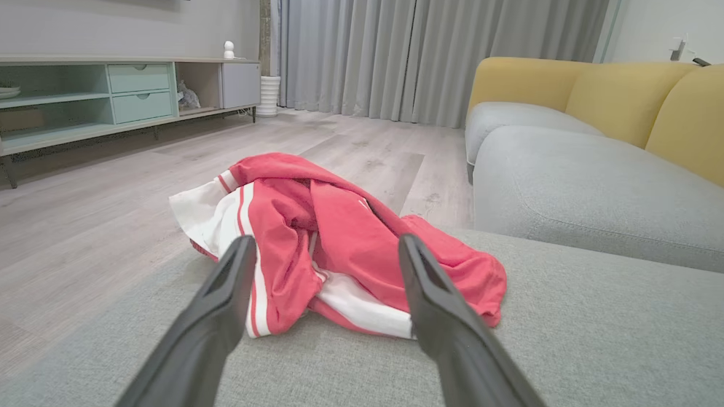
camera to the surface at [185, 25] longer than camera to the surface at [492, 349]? Yes
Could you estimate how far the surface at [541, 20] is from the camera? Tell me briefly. Close to 3.15 m.
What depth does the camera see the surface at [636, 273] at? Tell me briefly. 0.40 m.
